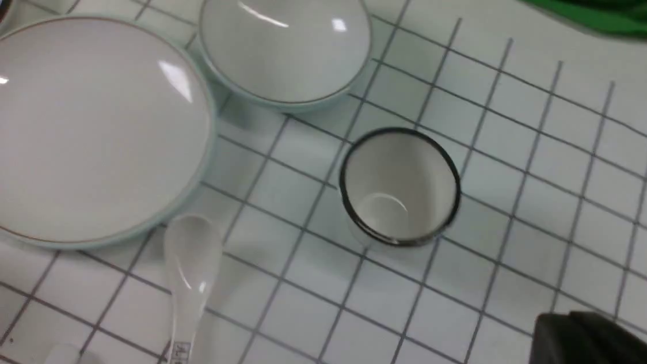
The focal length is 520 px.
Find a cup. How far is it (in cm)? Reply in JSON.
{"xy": [400, 179], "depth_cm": 36.9}
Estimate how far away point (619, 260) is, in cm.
40.9
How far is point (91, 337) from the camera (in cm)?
34.2
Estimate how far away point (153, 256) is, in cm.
36.4
